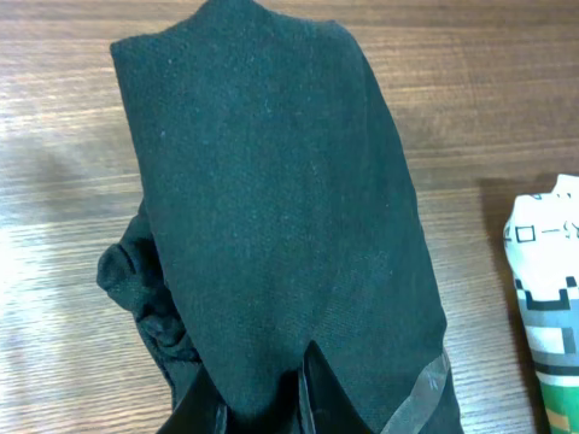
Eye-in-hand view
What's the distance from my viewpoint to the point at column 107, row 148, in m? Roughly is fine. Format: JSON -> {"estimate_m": 0.23}
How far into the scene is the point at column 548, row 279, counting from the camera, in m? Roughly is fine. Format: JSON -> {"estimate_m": 0.24}
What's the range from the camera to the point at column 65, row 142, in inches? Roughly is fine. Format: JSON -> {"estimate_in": 9}
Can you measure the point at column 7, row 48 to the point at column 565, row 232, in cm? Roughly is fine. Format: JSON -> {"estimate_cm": 36}
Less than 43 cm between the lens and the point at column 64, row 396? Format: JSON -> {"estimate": true}
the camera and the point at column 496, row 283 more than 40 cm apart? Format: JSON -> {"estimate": false}
